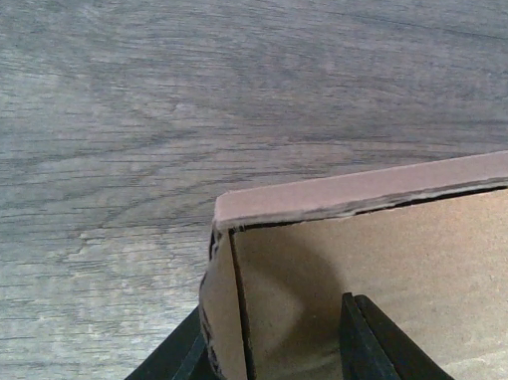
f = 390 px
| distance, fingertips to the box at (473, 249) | 2.0 in |
